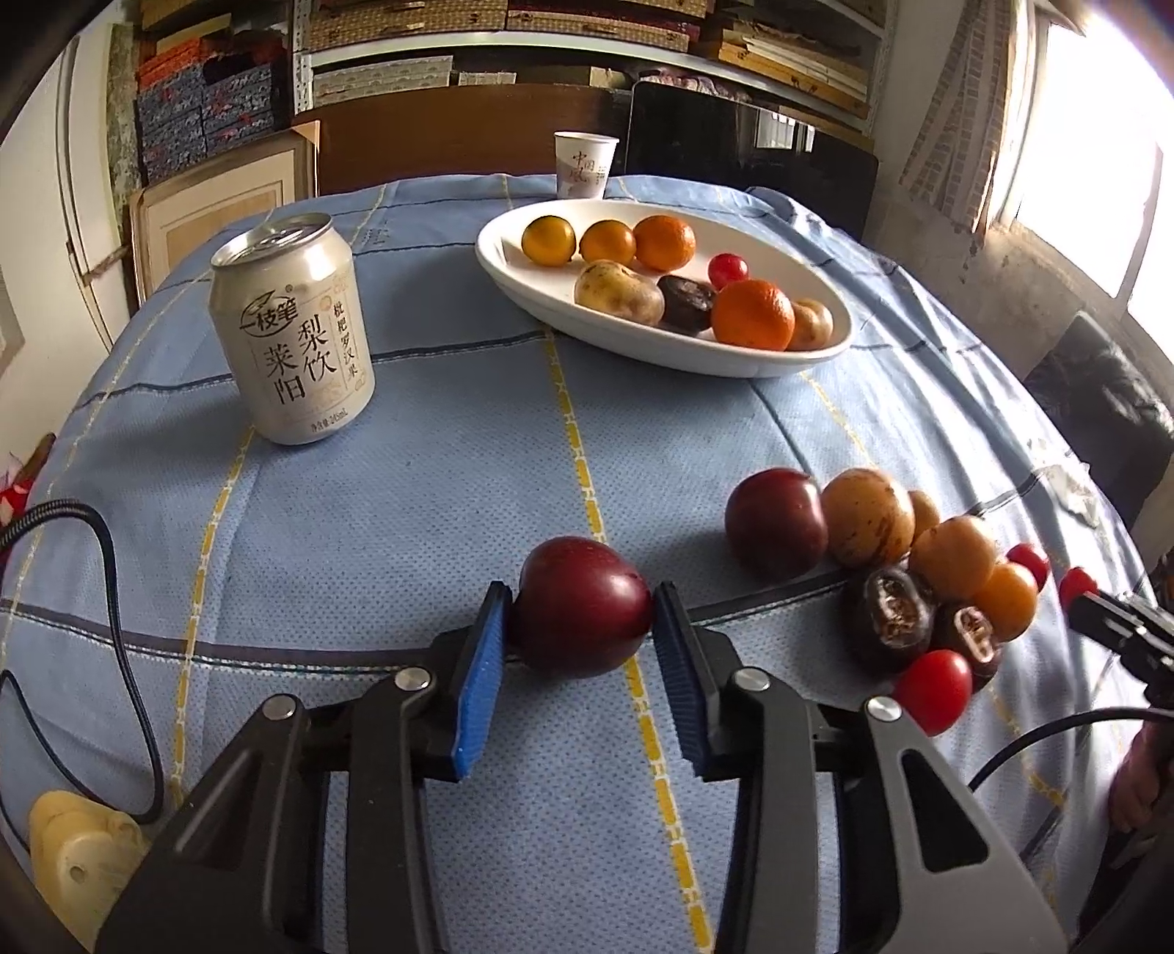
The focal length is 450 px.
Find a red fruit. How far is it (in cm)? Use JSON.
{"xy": [580, 614], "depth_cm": 10.7}
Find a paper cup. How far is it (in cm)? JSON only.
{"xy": [580, 153], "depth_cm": 39.5}
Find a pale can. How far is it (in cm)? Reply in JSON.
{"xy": [283, 303], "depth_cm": 12.6}
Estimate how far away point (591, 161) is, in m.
0.40
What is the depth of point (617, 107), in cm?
94.6
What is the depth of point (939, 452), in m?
0.23
